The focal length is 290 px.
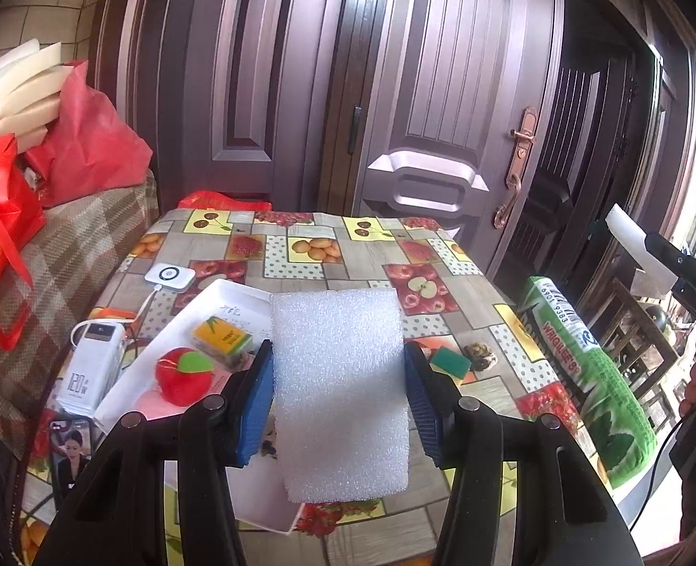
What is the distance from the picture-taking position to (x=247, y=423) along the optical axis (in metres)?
0.072

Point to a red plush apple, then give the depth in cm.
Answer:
(184,381), 25.1 cm

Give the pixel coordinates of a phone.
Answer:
(73, 447)

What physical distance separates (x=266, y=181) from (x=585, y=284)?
75.41 inches

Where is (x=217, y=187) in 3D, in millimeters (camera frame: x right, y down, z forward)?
(-467, -340, 925)

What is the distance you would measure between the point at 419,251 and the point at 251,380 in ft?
2.182

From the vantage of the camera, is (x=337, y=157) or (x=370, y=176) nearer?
(x=337, y=157)

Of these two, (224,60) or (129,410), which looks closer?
(129,410)

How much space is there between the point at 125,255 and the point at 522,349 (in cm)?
90.4

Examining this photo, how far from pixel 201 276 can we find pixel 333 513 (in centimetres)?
45.6

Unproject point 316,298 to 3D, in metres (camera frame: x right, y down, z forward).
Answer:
(-0.012, 0.006, 0.113)

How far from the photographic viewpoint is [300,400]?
0.335ft

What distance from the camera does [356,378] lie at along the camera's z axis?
105mm

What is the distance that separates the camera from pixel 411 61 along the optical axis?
74.1 centimetres

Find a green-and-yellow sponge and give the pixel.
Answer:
(451, 360)

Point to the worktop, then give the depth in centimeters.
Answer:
(461, 264), 68.4 centimeters

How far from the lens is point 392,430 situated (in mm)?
105

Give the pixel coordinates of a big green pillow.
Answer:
[588,372]

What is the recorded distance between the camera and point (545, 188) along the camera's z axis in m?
1.564

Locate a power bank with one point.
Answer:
[94, 372]

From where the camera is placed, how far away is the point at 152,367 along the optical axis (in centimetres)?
31.4

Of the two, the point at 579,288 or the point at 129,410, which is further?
the point at 579,288

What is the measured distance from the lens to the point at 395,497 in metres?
0.259
